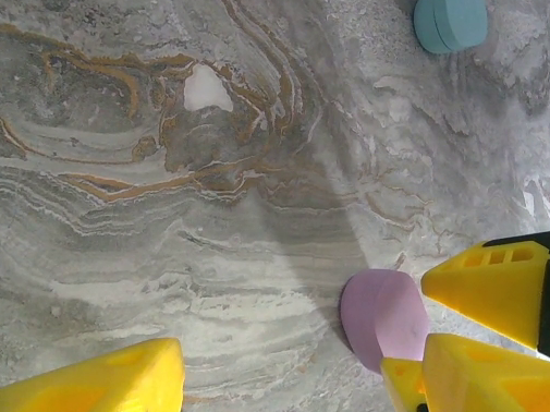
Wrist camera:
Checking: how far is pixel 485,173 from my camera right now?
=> 0.331 m from the camera.
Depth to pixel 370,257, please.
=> About 0.230 m.
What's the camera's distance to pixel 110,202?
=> The depth is 0.138 m.
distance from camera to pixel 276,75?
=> Approximately 0.184 m.
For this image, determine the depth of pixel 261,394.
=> Its depth is about 0.179 m.
